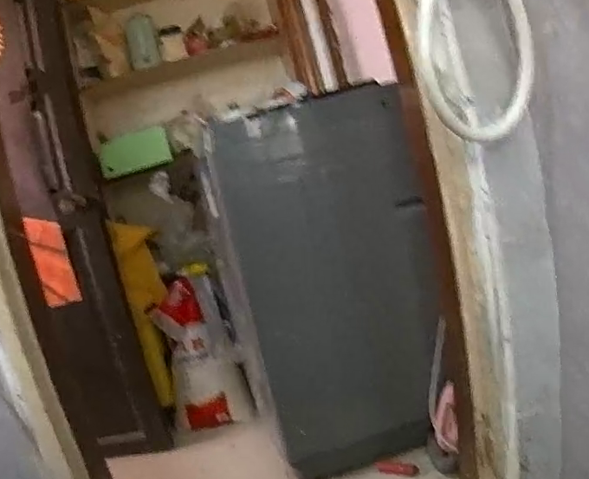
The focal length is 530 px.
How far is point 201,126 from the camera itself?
1.831 metres

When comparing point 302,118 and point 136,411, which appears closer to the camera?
point 302,118

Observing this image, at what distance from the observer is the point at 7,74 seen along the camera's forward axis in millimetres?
1411

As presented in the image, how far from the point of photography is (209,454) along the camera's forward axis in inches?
57.52

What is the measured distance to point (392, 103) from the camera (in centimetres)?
114.6

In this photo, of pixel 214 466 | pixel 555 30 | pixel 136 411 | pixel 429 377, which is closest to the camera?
pixel 555 30

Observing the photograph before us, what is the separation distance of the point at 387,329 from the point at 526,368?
16.14 inches

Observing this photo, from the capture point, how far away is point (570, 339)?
756 mm

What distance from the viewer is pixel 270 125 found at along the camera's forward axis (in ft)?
3.575

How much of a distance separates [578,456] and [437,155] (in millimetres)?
552

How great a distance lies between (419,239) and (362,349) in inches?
10.94

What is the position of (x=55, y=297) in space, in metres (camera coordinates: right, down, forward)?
(-0.709, 0.146, 1.465)

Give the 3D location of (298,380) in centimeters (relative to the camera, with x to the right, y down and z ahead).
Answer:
(0.9, 30.9, 114.0)

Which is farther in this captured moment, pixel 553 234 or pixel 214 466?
pixel 214 466

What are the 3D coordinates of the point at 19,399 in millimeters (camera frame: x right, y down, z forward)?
(-417, 223, 700)

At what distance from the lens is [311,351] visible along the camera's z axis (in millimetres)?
1139

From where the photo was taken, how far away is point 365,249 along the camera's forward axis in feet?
3.757

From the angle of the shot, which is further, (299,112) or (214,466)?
(214,466)

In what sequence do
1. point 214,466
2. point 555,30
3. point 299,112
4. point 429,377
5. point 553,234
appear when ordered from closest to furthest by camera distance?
point 555,30 → point 553,234 → point 299,112 → point 429,377 → point 214,466

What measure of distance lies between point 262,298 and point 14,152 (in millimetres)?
922

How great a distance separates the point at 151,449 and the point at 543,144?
4.605 ft

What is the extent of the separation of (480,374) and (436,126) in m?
0.408

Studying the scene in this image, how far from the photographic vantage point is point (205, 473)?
135.4 cm
